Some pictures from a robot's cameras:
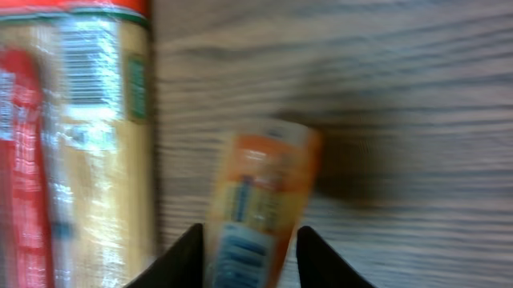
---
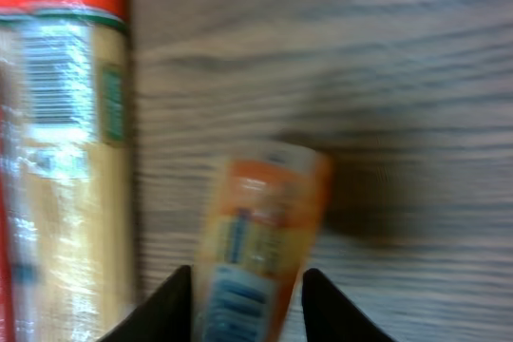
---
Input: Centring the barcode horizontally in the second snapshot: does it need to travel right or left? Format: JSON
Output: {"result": "right"}
